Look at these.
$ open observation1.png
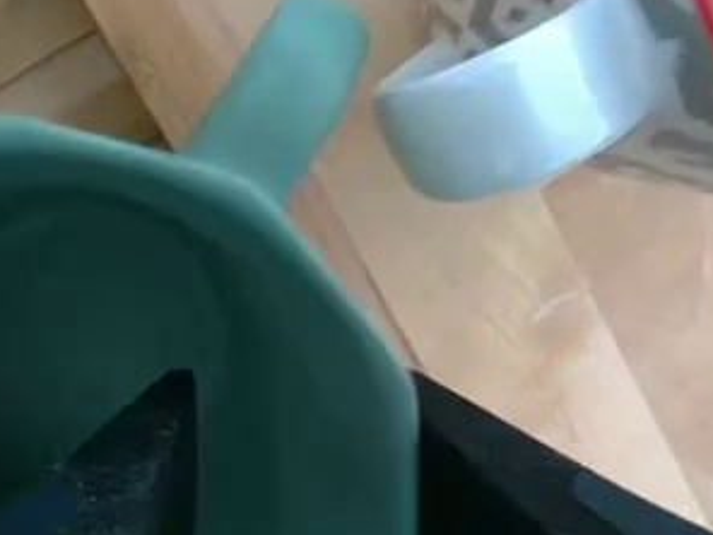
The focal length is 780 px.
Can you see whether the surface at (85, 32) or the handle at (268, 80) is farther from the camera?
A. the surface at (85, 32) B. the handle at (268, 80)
A.
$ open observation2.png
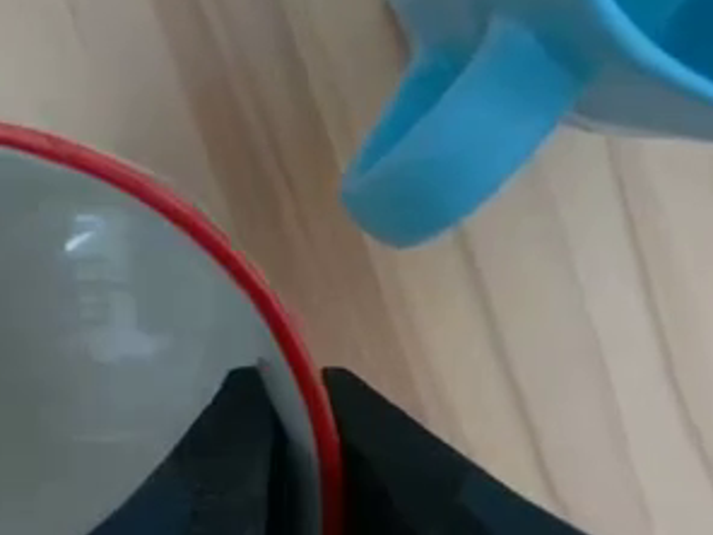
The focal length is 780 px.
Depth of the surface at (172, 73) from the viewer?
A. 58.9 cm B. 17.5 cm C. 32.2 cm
B.
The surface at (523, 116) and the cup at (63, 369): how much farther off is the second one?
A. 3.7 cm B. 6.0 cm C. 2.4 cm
C.
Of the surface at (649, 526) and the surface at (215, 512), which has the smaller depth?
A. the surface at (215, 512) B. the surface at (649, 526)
A.
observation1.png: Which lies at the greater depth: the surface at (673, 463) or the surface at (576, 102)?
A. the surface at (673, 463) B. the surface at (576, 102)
A.
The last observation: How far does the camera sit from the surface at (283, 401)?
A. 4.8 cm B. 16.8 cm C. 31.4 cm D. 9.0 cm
D.
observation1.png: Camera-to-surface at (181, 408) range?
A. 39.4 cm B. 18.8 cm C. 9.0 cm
C.
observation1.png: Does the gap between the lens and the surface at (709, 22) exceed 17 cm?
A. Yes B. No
B.
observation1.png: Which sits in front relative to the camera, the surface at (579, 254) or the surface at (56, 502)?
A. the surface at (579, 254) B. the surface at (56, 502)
B.
